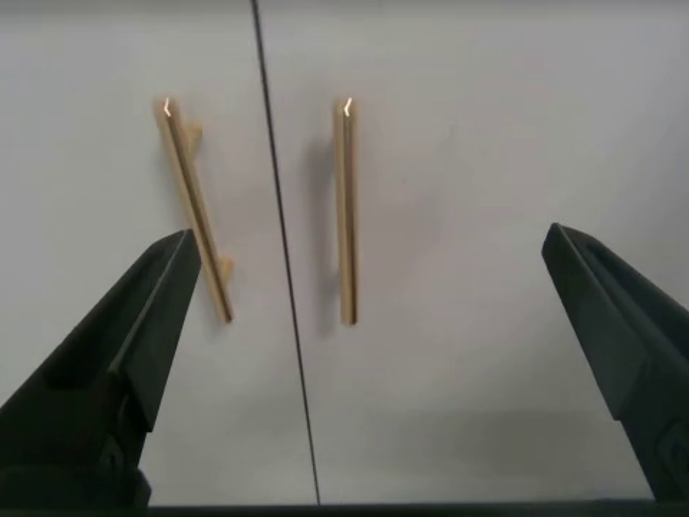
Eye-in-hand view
Operator: How far is the point at column 49, row 328 from where the picture was taken? Round it.
Robot: ~32 cm
Operator: how far between the point at column 49, row 328 and the point at column 362, row 437
Round it.
Robot: ~29 cm
Operator: Straight-line distance, the point at column 183, row 109 to the point at column 480, row 161? Round it.
Robot: ~14 cm
